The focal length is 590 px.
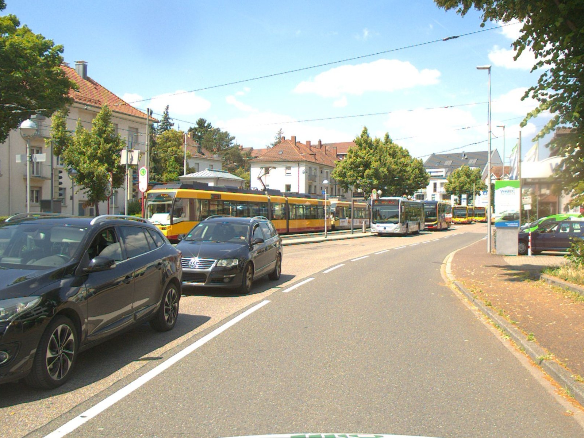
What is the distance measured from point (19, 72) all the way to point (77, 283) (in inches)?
877

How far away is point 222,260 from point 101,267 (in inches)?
218

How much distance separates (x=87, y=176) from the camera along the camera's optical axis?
33.5m

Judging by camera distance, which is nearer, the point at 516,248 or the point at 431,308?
the point at 431,308

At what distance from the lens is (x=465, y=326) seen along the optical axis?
852 centimetres

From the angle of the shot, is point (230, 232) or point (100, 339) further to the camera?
point (230, 232)

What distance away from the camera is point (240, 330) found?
7.94 meters

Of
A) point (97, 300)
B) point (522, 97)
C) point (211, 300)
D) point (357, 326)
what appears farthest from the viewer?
point (522, 97)

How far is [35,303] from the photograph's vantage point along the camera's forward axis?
5.02 m

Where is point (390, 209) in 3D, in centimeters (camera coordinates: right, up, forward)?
(792, 72, 4725)

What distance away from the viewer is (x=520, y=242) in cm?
2554

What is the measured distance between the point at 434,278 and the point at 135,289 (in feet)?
34.5

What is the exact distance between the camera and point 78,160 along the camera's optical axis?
34.0 metres

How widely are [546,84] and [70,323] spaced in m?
11.8

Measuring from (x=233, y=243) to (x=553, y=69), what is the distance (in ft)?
27.7

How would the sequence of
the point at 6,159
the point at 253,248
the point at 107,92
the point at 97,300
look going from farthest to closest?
the point at 107,92 > the point at 6,159 > the point at 253,248 > the point at 97,300

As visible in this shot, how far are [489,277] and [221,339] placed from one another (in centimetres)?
975

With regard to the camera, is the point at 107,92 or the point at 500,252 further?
the point at 107,92

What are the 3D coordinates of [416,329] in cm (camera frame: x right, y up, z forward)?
(174, -147, 820)

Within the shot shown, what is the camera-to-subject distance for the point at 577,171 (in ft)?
43.5

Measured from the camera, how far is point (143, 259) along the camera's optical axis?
721 centimetres

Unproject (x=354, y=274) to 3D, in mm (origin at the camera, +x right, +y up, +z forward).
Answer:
(1723, -1445, 16079)

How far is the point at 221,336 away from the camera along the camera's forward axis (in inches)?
295
